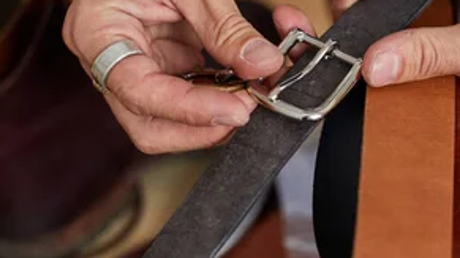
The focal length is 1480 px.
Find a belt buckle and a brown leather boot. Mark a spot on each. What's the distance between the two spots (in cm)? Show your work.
Belt buckle: at (294, 78), depth ≈ 67.0 cm
Brown leather boot: at (46, 144), depth ≈ 88.5 cm
Difference in the image plane ≈ 15.9 cm
Depth difference = 88.5 − 67.0 = 21.5 cm
Total distance = √(difference in the image plane² + depth difference²) = √(15.9² + 21.5²) = 26.7 cm
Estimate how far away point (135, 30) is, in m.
0.74
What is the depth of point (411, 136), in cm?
65.9
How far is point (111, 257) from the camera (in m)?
0.88
